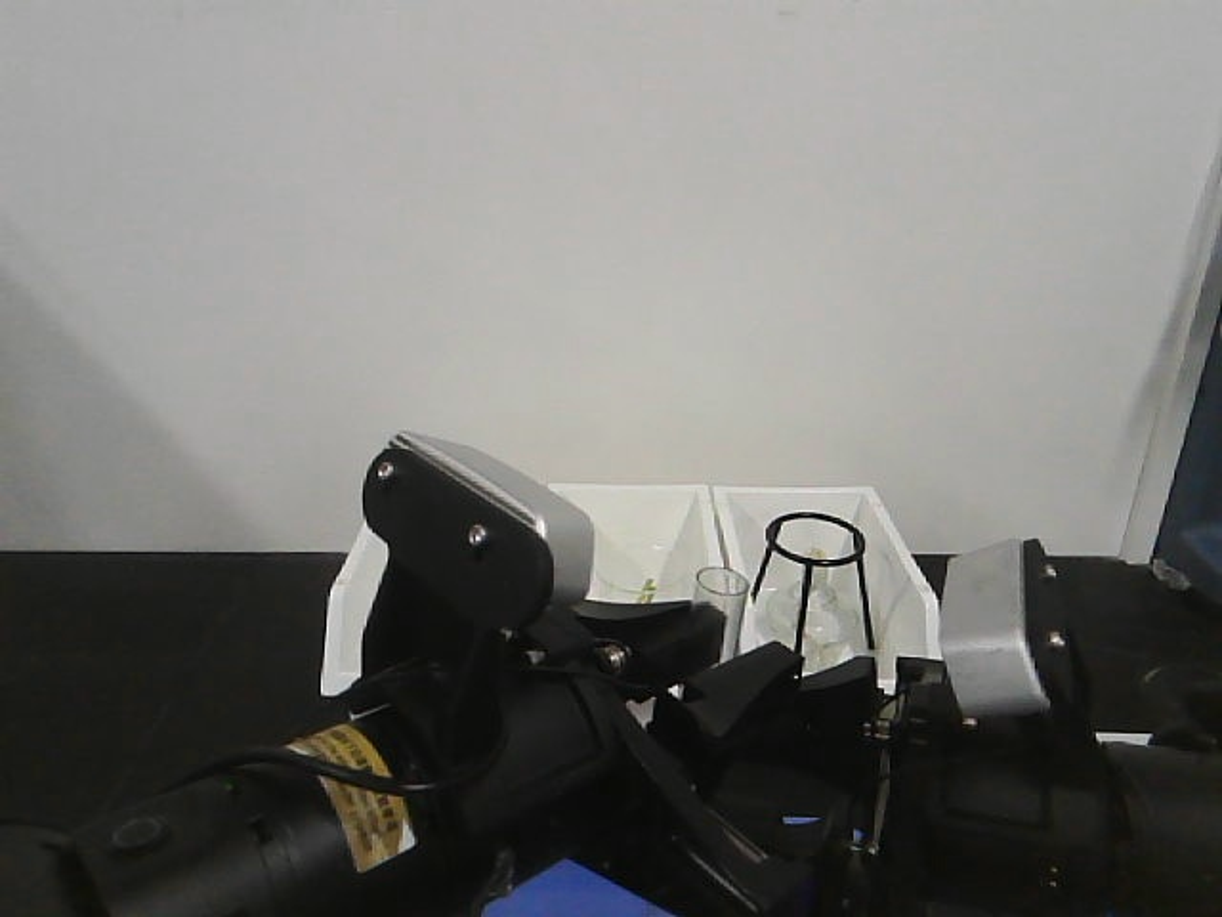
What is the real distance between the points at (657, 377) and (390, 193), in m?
0.301
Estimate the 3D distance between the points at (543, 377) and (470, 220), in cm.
16.4
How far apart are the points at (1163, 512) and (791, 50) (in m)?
0.587
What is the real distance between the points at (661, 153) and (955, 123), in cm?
25.9
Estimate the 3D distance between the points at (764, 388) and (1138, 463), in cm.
38.9
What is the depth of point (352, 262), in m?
0.872
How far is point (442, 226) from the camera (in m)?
0.857
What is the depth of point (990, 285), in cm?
88.3
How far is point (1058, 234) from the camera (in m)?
0.862
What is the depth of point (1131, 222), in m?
0.855
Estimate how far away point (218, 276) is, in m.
0.887
